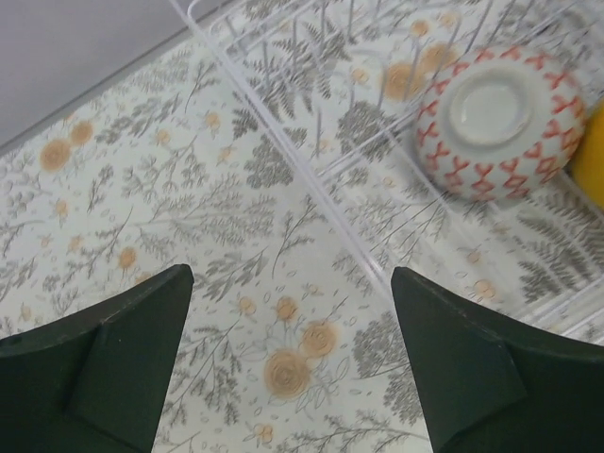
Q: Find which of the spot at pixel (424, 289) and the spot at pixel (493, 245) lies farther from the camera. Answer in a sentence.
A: Checking the spot at pixel (424, 289) against the spot at pixel (493, 245), the farther from the camera turns out to be the spot at pixel (493, 245).
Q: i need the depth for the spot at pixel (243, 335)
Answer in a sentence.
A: The spot at pixel (243, 335) lies at roughly 13.1 in from the camera.
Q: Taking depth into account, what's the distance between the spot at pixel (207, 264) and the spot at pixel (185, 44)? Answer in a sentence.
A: A string stretched from the spot at pixel (207, 264) to the spot at pixel (185, 44) would measure 9.9 in.
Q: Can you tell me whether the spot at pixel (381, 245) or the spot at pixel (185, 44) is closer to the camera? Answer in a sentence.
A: Comparing the spot at pixel (381, 245) and the spot at pixel (185, 44), the smaller distance from the camera belongs to the spot at pixel (381, 245).
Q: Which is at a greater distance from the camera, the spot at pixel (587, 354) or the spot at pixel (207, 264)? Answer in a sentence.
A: Given the spot at pixel (587, 354) and the spot at pixel (207, 264), the farther one from the lens is the spot at pixel (207, 264).
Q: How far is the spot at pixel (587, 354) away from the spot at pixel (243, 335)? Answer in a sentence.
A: A string stretched from the spot at pixel (587, 354) to the spot at pixel (243, 335) would measure 11.6 in.
